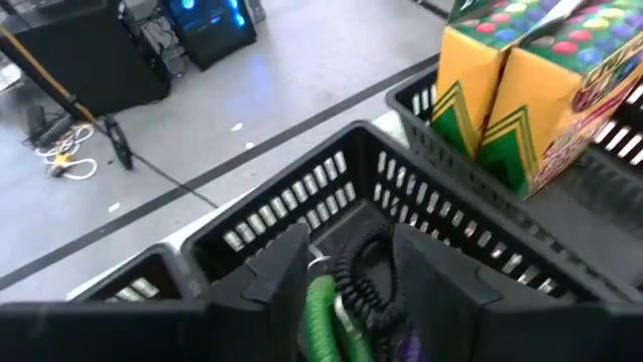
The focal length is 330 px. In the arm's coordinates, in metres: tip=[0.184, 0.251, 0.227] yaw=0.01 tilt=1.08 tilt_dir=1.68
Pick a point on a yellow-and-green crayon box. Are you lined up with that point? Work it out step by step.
Yellow-and-green crayon box: pixel (575, 68)
Going straight down, the gripper lands at: (367, 301)
Gap right in the picture ≈ 0.081 m
Gap up in the picture ≈ 0.044 m
Picture right, in the arm's axes = (cos(yaw), sin(yaw)) = (cos(0.01), sin(0.01)) = (1.000, 0.010)
Picture up, in the arm's axes = (-sin(yaw), cos(yaw)) = (-0.010, 1.000)
Move = gap right × picture right + gap up × picture up = 0.081 × (1.000, 0.010) + 0.044 × (-0.010, 1.000) = (0.081, 0.045) m
Target = tip + move = (0.184, 0.251) + (0.081, 0.045) = (0.265, 0.296) m
Distance to move = √(0.081² + 0.045²) = 0.093 m
Lined up (within 0.02 m)? 0.093 ≥ 0.02, so no
